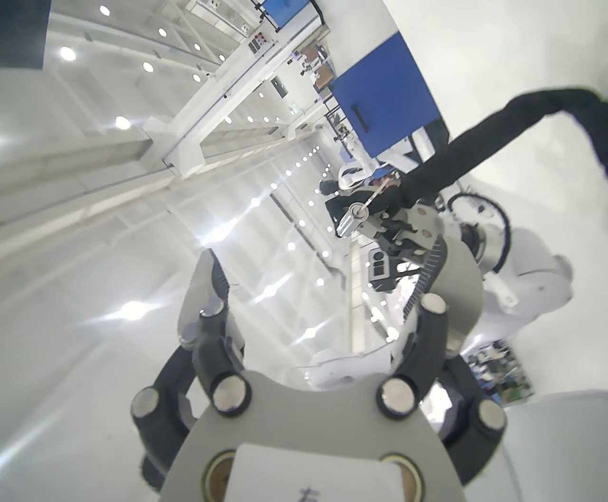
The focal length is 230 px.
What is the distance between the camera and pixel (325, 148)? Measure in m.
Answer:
6.611 meters
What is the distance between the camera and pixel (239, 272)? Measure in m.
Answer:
4.141 meters
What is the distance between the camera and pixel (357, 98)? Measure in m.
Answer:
0.928 meters
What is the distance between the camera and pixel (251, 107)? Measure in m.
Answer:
5.754 meters
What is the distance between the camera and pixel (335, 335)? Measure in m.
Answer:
4.939 meters
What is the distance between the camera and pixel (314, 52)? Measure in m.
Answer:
4.771 meters
